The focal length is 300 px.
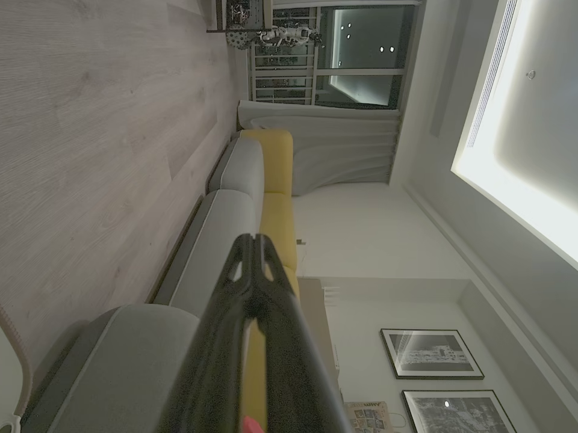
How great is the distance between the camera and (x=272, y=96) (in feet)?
12.402

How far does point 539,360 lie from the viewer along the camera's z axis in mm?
2121

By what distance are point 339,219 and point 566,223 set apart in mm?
1855

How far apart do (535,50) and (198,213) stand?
320.2cm

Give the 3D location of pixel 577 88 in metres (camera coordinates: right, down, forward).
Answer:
(2.204, -0.981, 2.302)

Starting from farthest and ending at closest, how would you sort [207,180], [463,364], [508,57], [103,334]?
[508,57]
[463,364]
[207,180]
[103,334]

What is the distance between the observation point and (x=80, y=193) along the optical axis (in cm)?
69.9

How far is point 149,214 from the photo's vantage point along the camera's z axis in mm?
1112

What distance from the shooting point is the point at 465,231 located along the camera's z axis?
322.2 centimetres

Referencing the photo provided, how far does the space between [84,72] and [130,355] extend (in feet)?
2.308

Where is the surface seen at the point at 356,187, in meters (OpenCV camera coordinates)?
(0.906, -0.395, 4.097)

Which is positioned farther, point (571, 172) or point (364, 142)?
point (364, 142)

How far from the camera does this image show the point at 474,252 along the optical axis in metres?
3.044

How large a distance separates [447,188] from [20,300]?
3.831m

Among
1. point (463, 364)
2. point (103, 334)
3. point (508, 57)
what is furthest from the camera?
point (508, 57)

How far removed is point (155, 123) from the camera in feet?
3.790

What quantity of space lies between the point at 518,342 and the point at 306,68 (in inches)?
135.02

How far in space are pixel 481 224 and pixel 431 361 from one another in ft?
4.850

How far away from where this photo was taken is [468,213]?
3.194 meters

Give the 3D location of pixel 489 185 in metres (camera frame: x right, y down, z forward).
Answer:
(1.991, -0.313, 3.078)

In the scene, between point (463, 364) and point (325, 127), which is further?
point (325, 127)

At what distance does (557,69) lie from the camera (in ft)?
8.043

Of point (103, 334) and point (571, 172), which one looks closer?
point (103, 334)
